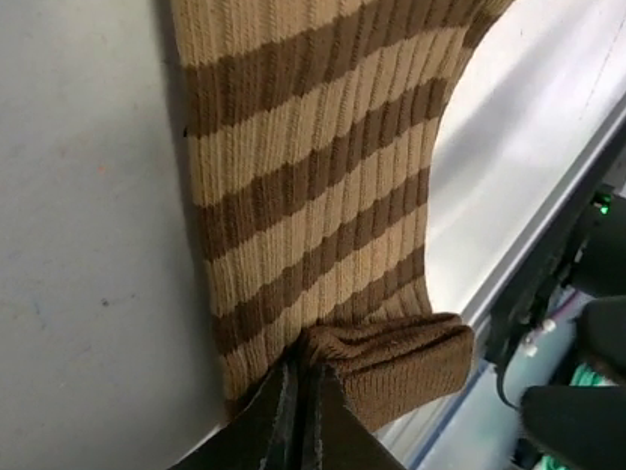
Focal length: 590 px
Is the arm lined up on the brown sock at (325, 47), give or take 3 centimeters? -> no
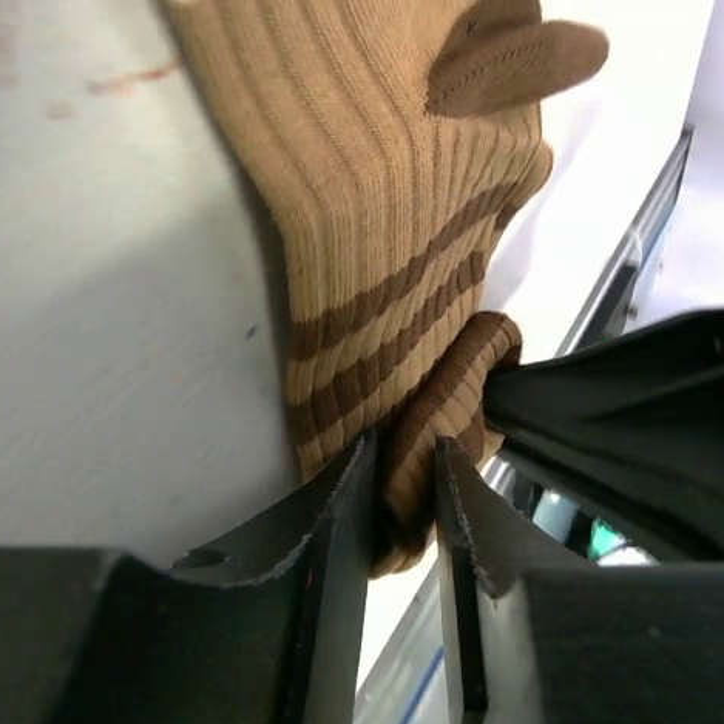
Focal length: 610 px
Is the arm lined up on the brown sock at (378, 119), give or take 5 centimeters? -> no
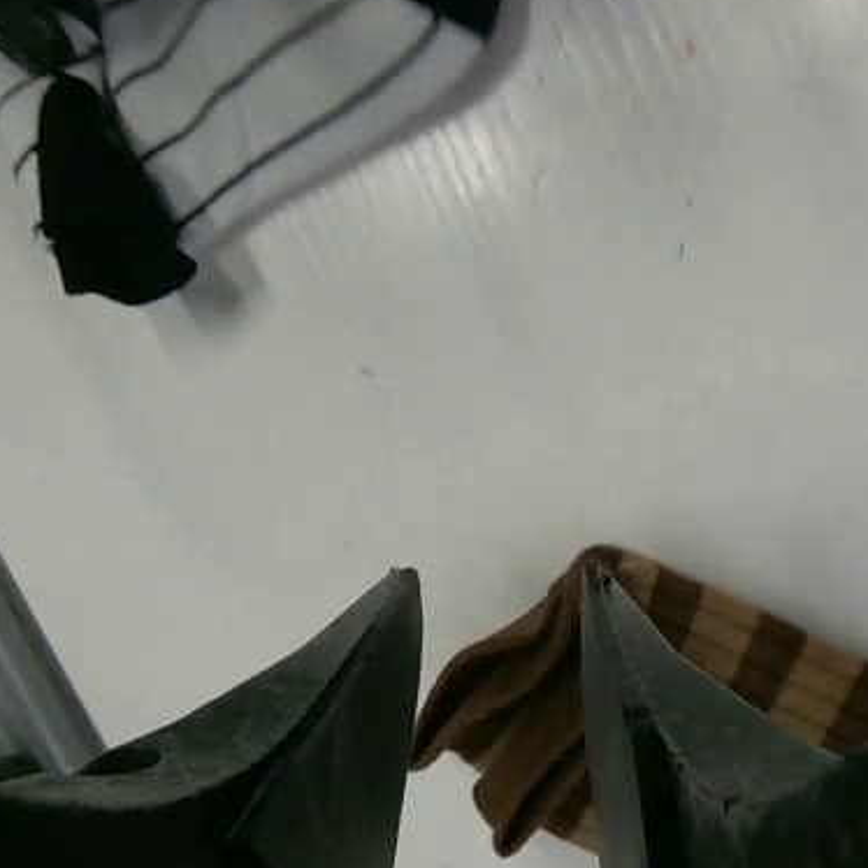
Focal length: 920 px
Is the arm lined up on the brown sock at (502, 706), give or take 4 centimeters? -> no
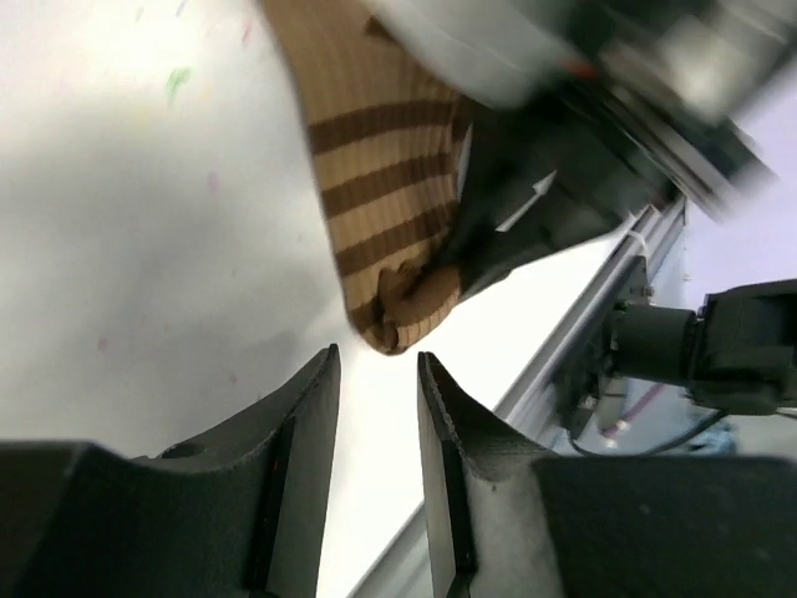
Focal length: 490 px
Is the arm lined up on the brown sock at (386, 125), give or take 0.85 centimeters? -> no
